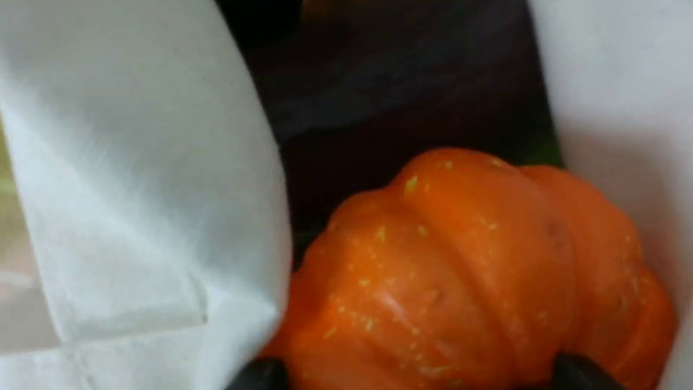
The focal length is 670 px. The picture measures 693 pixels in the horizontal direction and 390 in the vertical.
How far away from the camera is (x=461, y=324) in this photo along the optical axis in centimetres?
10.3

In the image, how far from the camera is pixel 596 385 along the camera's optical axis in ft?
0.317

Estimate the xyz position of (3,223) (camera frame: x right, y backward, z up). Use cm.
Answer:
(-13.9, -28.4, -1.2)

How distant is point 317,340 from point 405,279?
0.059ft

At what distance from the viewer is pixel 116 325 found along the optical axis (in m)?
0.142

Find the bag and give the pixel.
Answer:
(390, 69)

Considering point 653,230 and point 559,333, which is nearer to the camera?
point 559,333

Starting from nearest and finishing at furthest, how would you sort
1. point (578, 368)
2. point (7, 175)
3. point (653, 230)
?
point (578, 368)
point (653, 230)
point (7, 175)

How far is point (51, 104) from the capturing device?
0.109 m

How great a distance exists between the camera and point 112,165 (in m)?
0.110

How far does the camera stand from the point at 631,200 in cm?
15.5

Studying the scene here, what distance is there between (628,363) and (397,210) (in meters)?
0.052

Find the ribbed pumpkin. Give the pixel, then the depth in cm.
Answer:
[456, 275], 10.6 cm

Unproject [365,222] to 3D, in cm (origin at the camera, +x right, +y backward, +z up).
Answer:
(0.3, -11.5, -0.5)

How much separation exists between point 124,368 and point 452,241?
7.7 centimetres

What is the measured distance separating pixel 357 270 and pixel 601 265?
0.044m

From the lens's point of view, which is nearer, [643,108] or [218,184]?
[218,184]

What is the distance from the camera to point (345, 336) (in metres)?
0.107

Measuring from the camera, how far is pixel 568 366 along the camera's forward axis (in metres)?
0.105
